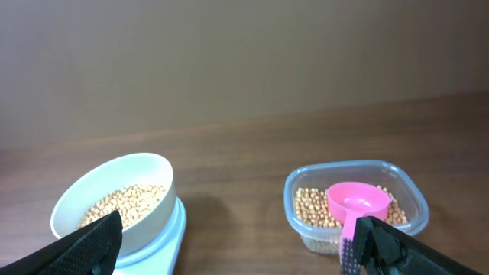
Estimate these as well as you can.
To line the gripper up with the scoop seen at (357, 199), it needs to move 0.159 m to the right.
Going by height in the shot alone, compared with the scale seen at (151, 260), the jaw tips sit higher.
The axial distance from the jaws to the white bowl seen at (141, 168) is 0.289 m.
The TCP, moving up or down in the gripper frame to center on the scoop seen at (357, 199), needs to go 0.151 m down.
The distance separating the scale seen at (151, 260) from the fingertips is 0.300 m.
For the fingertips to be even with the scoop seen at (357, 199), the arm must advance 0.206 m.
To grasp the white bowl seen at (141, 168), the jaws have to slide left.
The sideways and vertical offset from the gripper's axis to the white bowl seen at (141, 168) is 0.174 m to the left and 0.153 m down.
